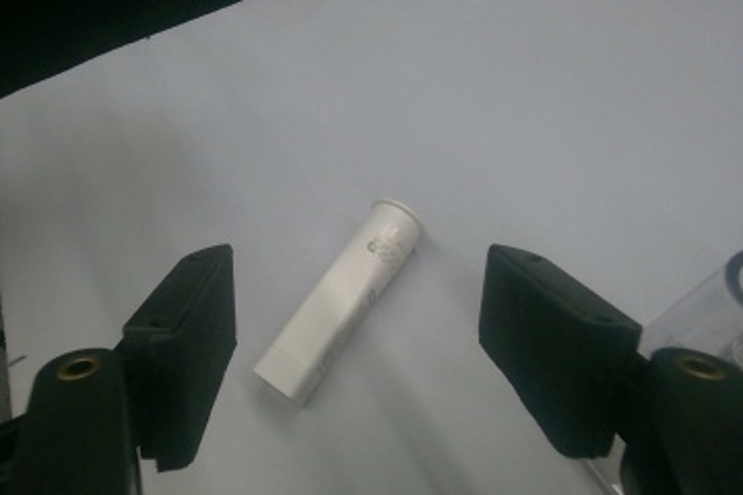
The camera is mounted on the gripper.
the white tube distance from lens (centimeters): 16.2
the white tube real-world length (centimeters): 8.8
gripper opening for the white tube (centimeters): 2.2
